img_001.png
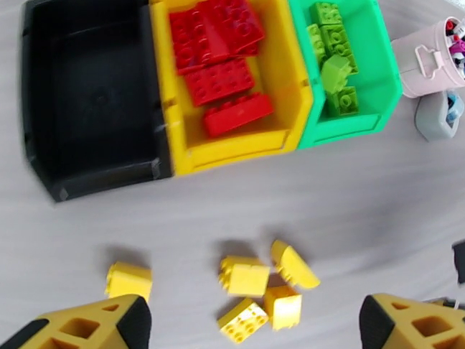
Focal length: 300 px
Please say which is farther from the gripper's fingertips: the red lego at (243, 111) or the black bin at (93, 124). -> black bin
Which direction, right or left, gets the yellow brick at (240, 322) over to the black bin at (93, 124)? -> left
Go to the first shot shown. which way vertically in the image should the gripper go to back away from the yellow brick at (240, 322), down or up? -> up
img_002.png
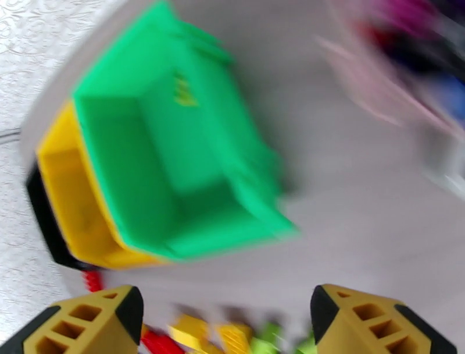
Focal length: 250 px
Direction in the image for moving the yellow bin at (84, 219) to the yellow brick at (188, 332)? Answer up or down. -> down
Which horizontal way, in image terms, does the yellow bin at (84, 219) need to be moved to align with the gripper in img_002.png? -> right
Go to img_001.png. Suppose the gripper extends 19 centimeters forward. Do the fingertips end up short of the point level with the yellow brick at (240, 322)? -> no
